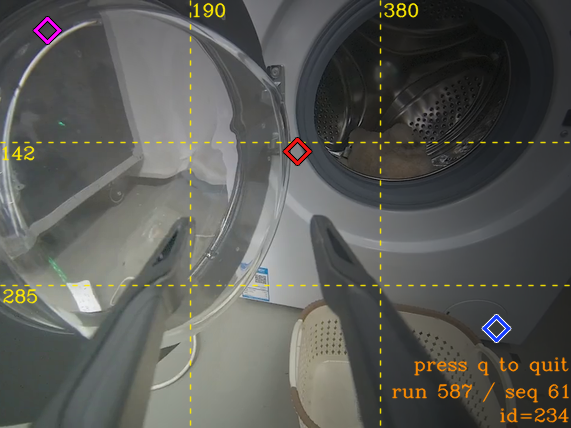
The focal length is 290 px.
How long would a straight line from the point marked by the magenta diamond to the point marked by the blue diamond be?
Roughly 79.6 centimetres.
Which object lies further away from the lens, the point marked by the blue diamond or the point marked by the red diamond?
The point marked by the blue diamond.
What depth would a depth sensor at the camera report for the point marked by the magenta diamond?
Roughly 16.3 centimetres.
